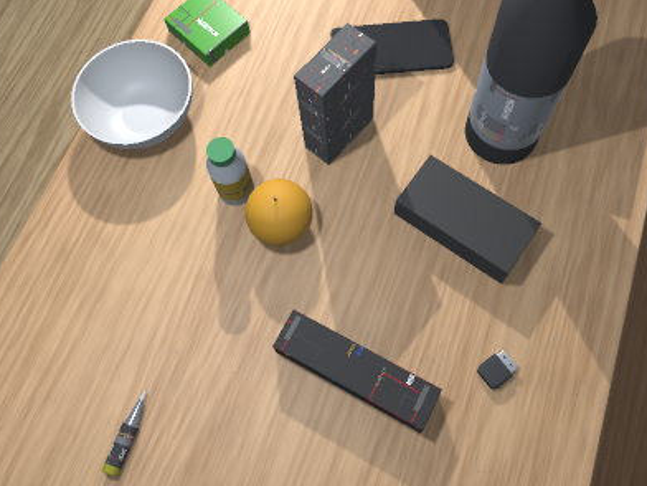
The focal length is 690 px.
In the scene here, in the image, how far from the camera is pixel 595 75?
2.829 feet

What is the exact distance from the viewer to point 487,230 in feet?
2.492

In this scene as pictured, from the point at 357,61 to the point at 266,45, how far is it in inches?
9.59

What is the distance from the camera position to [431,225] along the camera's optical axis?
769 mm

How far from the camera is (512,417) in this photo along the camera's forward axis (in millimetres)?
736

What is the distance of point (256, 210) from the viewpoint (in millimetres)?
754

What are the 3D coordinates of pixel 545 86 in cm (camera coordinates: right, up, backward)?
(21.6, 15.1, -66.2)

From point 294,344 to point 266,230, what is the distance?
12.5 centimetres

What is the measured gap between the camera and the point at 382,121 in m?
0.855

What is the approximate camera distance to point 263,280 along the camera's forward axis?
0.797 meters

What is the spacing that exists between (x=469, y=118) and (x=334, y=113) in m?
0.175

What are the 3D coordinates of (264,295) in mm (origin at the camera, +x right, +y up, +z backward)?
(-66, -58, -791)

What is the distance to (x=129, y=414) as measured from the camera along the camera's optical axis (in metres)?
0.744

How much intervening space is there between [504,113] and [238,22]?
0.373 meters

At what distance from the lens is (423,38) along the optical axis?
0.883 m

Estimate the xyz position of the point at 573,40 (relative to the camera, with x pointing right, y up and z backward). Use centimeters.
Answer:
(22.2, 17.9, -60.2)
